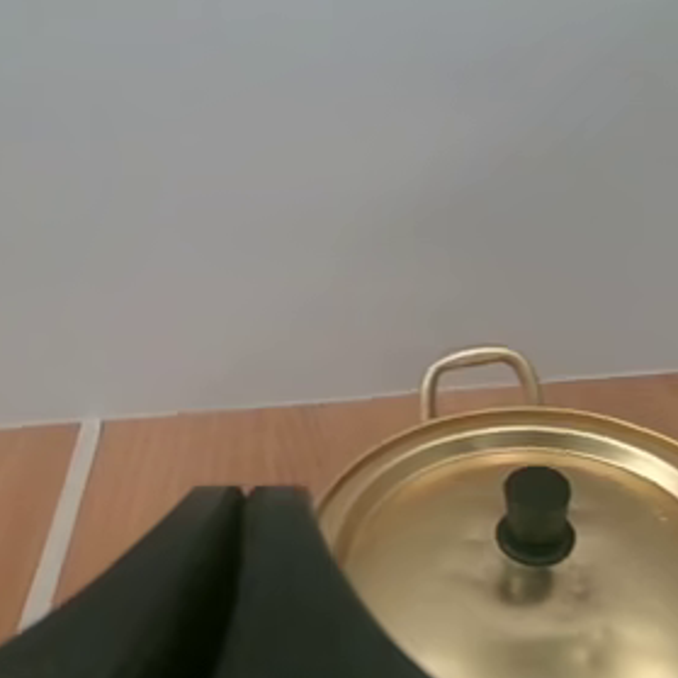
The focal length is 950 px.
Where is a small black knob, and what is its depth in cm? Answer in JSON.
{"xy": [535, 533], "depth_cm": 32.6}
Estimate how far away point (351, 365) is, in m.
0.545
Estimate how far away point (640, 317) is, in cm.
53.6
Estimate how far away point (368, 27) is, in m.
0.449
